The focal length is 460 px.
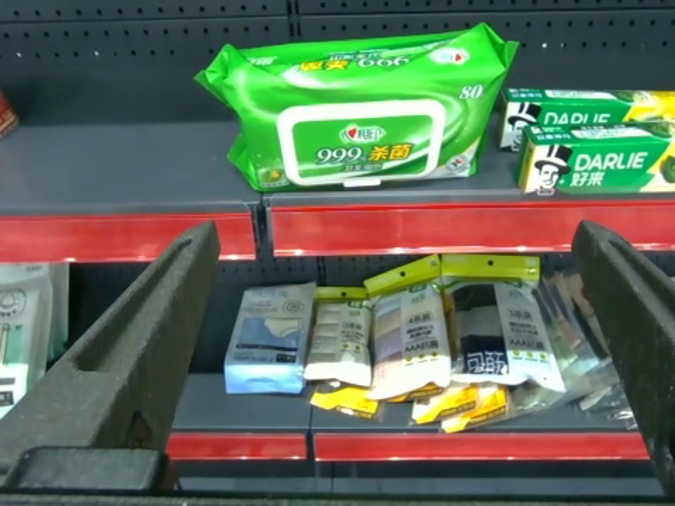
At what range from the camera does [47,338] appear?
0.736 metres

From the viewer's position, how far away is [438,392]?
25.11 inches

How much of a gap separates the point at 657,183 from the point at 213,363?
0.658 metres

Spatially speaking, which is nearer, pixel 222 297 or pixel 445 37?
pixel 445 37

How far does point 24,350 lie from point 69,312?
0.126 metres

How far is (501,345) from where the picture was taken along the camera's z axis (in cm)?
62.1

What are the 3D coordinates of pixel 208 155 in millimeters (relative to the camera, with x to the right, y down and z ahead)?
(-117, -90, 428)

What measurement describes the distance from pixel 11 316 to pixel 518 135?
0.757 meters

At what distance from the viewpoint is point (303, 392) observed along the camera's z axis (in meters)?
0.706

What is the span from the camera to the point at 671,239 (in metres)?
0.354

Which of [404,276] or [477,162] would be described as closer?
[477,162]

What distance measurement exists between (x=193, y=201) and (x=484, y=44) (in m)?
0.243

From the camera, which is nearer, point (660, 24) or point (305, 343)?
point (660, 24)

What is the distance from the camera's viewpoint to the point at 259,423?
2.217ft

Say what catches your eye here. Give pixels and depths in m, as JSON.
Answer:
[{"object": "green wipes pack", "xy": [353, 106], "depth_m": 0.294}]

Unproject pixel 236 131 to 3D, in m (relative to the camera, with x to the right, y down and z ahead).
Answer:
(-0.098, -0.119, 0.456)

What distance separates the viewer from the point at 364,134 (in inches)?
12.17

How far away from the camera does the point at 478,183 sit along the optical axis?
0.355 metres
